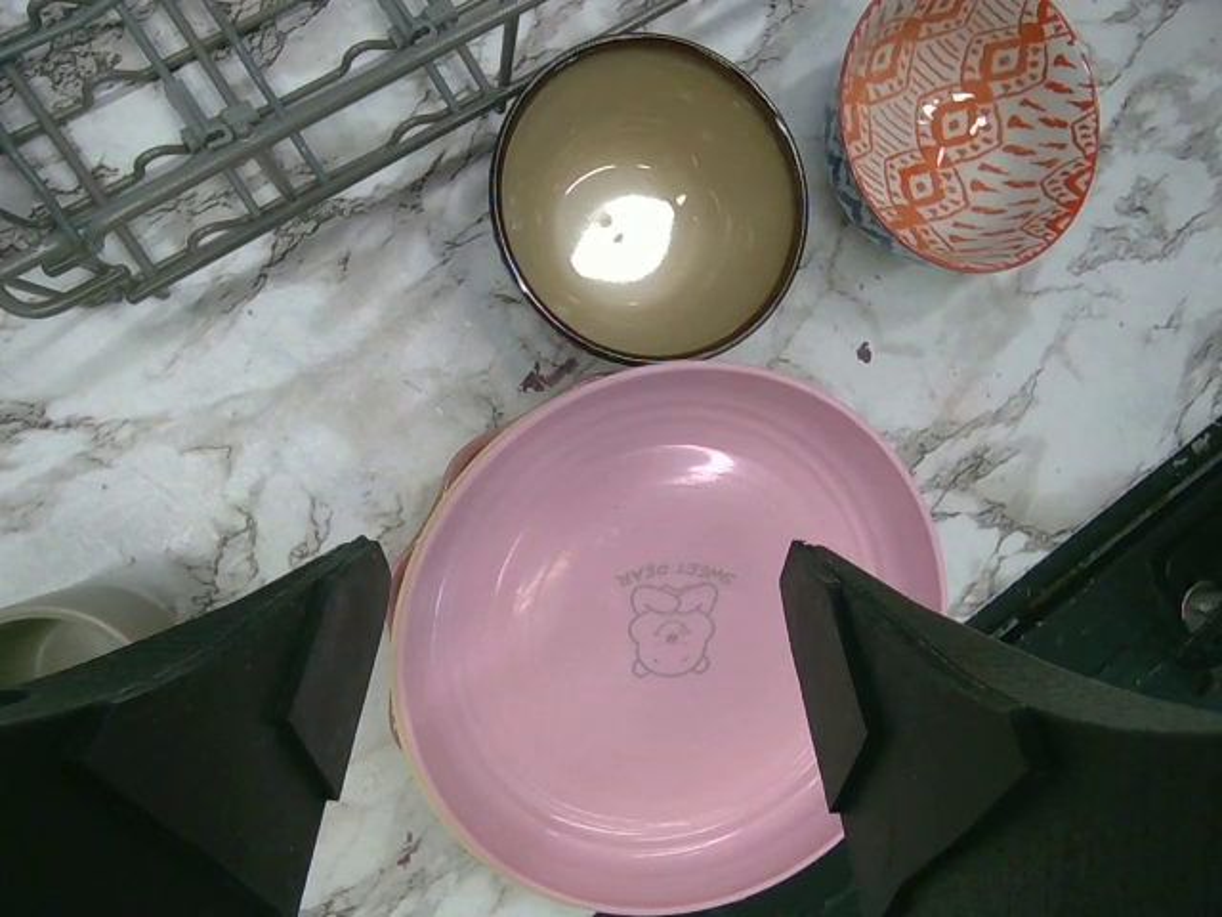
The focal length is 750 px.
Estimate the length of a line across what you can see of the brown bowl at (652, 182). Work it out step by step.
Physical size ≈ 11.2 cm
Edge pixels: (493, 213), (805, 182)
Size in pixels = sqrt((805 - 493)^2 + (213 - 182)^2) = 314 px
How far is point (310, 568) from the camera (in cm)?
12.3
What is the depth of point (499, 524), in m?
0.252
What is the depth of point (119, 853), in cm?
6.9
